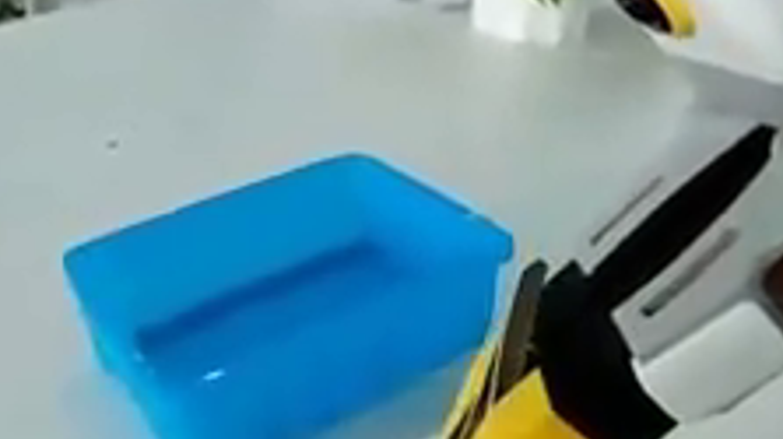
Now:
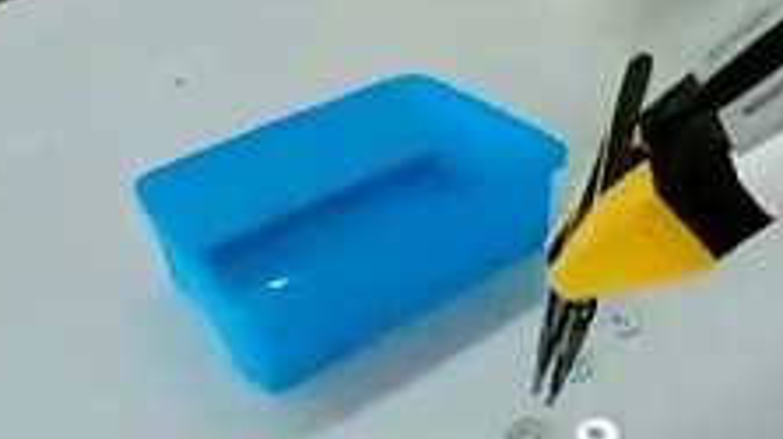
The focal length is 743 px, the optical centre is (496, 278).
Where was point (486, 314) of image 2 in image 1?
[421, 419]
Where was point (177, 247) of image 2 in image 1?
[105, 328]
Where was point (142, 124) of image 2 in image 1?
[73, 188]
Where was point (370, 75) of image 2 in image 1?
[310, 152]
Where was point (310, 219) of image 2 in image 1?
[244, 303]
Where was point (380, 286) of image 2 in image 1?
[318, 382]
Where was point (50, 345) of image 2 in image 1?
out of view
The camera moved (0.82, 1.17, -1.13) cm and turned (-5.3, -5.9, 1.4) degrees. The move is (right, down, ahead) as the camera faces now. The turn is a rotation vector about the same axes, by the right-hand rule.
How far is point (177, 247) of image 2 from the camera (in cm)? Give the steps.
Match in image 1: (105, 328)
Lens distortion: too large to triangulate
Depth ≈ 28.0 cm
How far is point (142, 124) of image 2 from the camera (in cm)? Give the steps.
Match in image 1: (73, 188)
Lens distortion: too large to triangulate
Depth ≈ 47.5 cm
